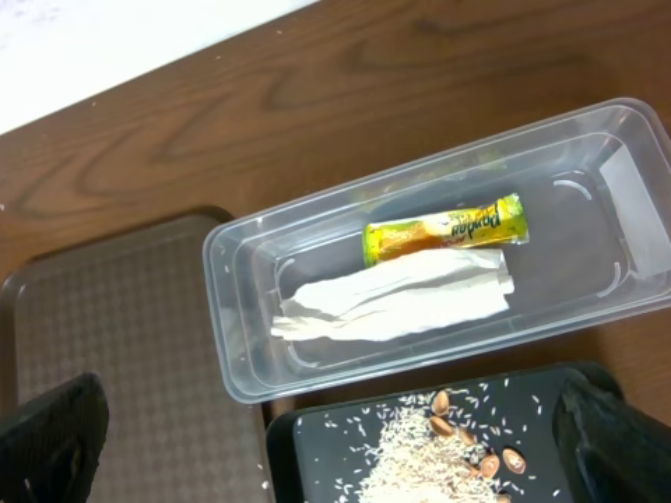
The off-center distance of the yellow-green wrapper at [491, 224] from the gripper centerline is 13.2 cm right.
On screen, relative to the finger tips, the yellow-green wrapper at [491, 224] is higher.
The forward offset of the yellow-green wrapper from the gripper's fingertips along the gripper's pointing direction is 26.8 cm.
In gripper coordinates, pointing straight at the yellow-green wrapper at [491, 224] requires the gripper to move down.
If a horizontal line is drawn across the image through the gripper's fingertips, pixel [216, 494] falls below it.
